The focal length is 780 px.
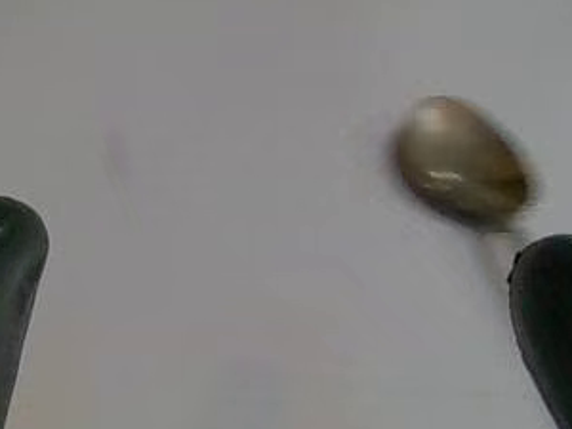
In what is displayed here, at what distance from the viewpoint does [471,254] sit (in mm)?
224

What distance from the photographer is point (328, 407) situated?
0.168 meters

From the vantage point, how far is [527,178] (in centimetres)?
24.8

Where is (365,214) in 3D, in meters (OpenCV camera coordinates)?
(0.023, 0.000, 0.232)

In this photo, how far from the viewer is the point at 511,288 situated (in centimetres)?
11.1

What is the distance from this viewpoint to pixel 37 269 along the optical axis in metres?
0.096

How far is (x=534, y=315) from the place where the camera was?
102 mm

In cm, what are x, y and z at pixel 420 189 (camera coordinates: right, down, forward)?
(4.1, -0.8, 24.5)

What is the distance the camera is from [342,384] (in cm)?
17.4

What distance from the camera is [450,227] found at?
9.15 inches

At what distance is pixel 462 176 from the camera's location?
246mm
